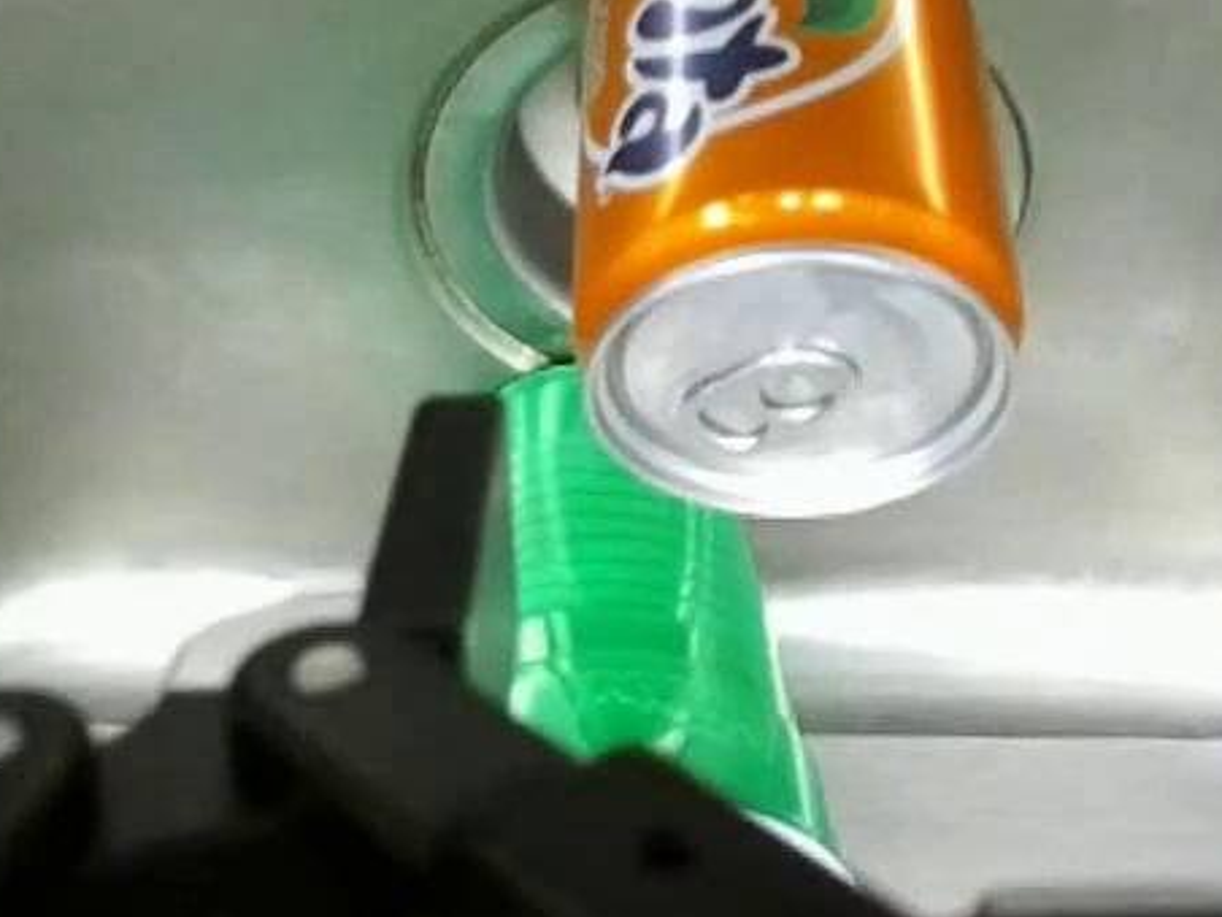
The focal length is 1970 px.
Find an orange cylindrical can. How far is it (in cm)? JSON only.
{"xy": [801, 290], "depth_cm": 23.5}
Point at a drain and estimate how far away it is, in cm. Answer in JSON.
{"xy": [501, 114], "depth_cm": 35.7}
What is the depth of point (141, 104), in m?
0.34
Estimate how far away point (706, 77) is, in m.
0.25
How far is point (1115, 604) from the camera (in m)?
0.43
